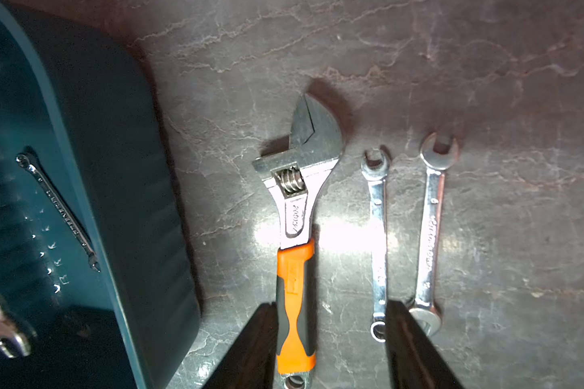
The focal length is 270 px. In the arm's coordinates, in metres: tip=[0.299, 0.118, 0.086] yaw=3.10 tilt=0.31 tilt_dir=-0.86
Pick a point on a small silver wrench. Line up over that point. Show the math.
Small silver wrench: at (438, 162)
Going straight down, the gripper lands at: (356, 222)
Gap right in the image ~ 0.043 m
Gap up in the image ~ 0.040 m
Image right, in the arm's axes = (cos(yaw), sin(yaw)) = (cos(3.10), sin(3.10)) = (-0.999, 0.042)
Image up, in the arm's axes = (-sin(yaw), cos(yaw)) = (-0.042, -0.999)
Move = gap right * image right + gap up * image up = 0.043 * (-0.999, 0.042) + 0.040 * (-0.042, -0.999) = (-0.045, -0.038) m
New position = tip + move = (0.299, 0.118) + (-0.045, -0.038) = (0.254, 0.080) m
Distance to move = sqrt((-0.045)**2 + (-0.038)**2) = 0.059 m
Lined up before the move (within 0.02 m)? 0.059 >= 0.02, so no
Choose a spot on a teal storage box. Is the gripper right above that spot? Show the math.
Teal storage box: at (48, 90)
Going straight down, the gripper lands at: (356, 222)
Gap right in the image ~ -0.116 m
Gap up in the image ~ 0.073 m
Image right, in the arm's axes = (cos(yaw), sin(yaw)) = (cos(3.10), sin(3.10)) = (-0.999, 0.042)
Image up, in the arm's axes = (-sin(yaw), cos(yaw)) = (-0.042, -0.999)
Move = gap right * image right + gap up * image up = -0.116 * (-0.999, 0.042) + 0.073 * (-0.042, -0.999) = (0.113, -0.078) m
New position = tip + move = (0.299, 0.118) + (0.113, -0.078) = (0.412, 0.040) m
Distance to move = sqrt(0.113**2 + (-0.078)**2) = 0.137 m
Lined up (within 0.02 m)? 0.137 >= 0.02, so no
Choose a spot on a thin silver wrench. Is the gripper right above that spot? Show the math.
Thin silver wrench: at (27, 162)
Going straight down, the gripper lands at: (356, 222)
Gap right in the image ~ -0.244 m
Gap up in the image ~ 0.026 m
Image right, in the arm's axes = (cos(yaw), sin(yaw)) = (cos(3.10), sin(3.10)) = (-0.999, 0.042)
Image up, in the arm's axes = (-sin(yaw), cos(yaw)) = (-0.042, -0.999)
Move = gap right * image right + gap up * image up = -0.244 * (-0.999, 0.042) + 0.026 * (-0.042, -0.999) = (0.243, -0.036) m
New position = tip + move = (0.299, 0.118) + (0.243, -0.036) = (0.542, 0.082) m
Distance to move = sqrt(0.243**2 + (-0.036)**2) = 0.246 m
Lined up (within 0.02 m)? 0.246 >= 0.02, so no
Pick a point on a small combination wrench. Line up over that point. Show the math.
Small combination wrench: at (6, 334)
Going straight down, the gripper lands at: (356, 222)
Gap right in the image ~ -0.255 m
Gap up in the image ~ -0.093 m
Image right, in the arm's axes = (cos(yaw), sin(yaw)) = (cos(3.10), sin(3.10)) = (-0.999, 0.042)
Image up, in the arm's axes = (-sin(yaw), cos(yaw)) = (-0.042, -0.999)
Move = gap right * image right + gap up * image up = -0.255 * (-0.999, 0.042) + (-0.093) * (-0.042, -0.999) = (0.259, 0.082) m
New position = tip + move = (0.299, 0.118) + (0.259, 0.082) = (0.558, 0.200) m
Distance to move = sqrt(0.259**2 + 0.082**2) = 0.272 m
Lined up before the move (within 0.02 m)? 0.272 >= 0.02, so no
